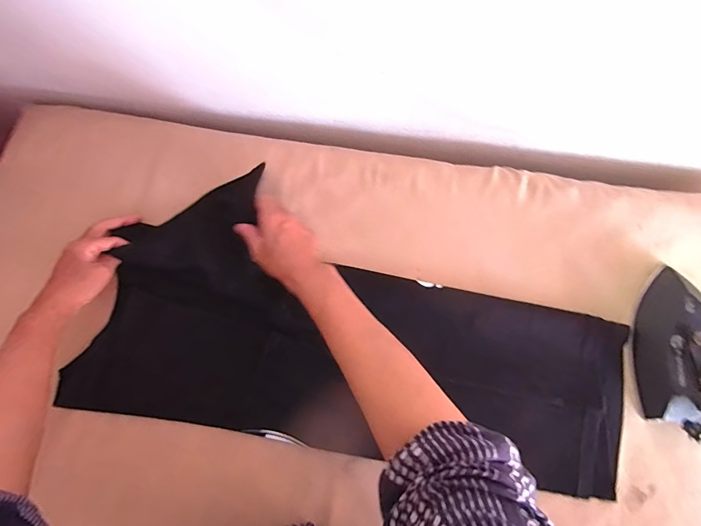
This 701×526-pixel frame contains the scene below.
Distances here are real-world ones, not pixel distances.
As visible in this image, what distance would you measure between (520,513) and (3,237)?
0.789m

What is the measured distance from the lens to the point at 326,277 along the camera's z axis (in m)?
0.414

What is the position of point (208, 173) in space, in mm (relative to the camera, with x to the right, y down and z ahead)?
(-206, -133, 569)

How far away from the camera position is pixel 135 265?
536 millimetres

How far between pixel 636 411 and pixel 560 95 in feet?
1.785

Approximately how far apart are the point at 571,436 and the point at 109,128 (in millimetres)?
782

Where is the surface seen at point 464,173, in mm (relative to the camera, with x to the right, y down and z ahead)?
(167, -133, 554)

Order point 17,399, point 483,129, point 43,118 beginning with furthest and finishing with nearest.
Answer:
point 483,129 → point 43,118 → point 17,399

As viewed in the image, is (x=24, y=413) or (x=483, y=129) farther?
(x=483, y=129)

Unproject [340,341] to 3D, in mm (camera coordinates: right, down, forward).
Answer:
(-8, 71, 367)

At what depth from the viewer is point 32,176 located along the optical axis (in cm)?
61.8

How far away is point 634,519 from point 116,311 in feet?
2.315

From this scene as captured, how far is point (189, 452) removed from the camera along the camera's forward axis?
0.517 metres

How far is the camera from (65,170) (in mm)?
625

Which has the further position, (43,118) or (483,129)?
(483,129)

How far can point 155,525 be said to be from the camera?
19.31 inches

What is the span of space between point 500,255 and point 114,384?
525 mm

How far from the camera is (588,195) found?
54.1 centimetres

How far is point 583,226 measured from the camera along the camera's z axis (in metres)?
0.533

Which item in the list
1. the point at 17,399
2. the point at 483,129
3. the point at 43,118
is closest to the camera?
the point at 17,399

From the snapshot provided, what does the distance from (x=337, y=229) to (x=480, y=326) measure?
233 millimetres

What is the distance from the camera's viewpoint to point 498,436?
0.275 m

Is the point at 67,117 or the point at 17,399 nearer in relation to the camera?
the point at 17,399
